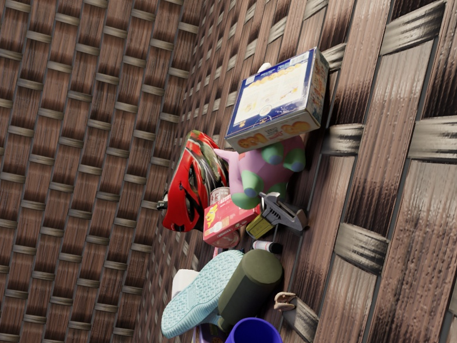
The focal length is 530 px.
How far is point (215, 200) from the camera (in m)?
1.14
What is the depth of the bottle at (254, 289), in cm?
90.4
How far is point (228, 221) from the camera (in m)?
1.07
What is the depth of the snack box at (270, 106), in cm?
81.2
